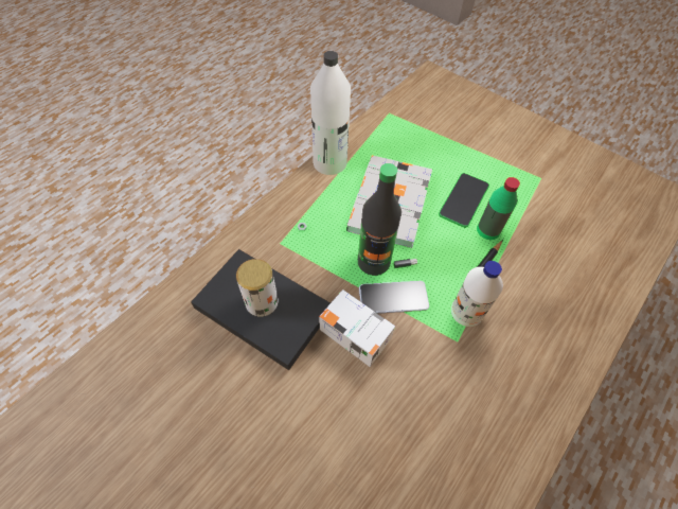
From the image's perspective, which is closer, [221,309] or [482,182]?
[221,309]

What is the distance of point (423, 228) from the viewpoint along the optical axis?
109.7 centimetres

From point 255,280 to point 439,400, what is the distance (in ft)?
1.365

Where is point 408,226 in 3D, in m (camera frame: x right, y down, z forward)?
(0.161, -0.065, 1.069)

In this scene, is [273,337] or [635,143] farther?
[635,143]

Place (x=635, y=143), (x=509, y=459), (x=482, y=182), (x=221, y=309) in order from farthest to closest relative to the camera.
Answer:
(x=635, y=143) → (x=482, y=182) → (x=221, y=309) → (x=509, y=459)

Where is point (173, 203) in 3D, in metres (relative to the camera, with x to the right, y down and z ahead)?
(-0.696, -0.216, 1.937)

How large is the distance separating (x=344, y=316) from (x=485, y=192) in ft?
1.687

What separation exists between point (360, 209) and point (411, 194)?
13.3 centimetres

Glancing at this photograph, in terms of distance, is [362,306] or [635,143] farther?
[635,143]

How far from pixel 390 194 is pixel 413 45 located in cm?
205.1

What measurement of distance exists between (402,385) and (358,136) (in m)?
0.683

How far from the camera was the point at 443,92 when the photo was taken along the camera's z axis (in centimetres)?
136.2

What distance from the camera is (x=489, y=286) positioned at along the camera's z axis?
33.25 inches

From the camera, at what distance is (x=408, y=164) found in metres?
1.171

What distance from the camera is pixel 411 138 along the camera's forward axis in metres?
1.257

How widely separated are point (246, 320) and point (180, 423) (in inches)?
8.71

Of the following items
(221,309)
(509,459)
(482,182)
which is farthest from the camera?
(482,182)

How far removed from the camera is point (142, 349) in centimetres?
92.5

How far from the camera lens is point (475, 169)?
120.1 cm

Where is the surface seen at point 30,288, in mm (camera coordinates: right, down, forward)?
(-1144, 128, 1710)

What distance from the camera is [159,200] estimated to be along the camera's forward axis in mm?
1941

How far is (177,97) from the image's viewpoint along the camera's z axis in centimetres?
228.9
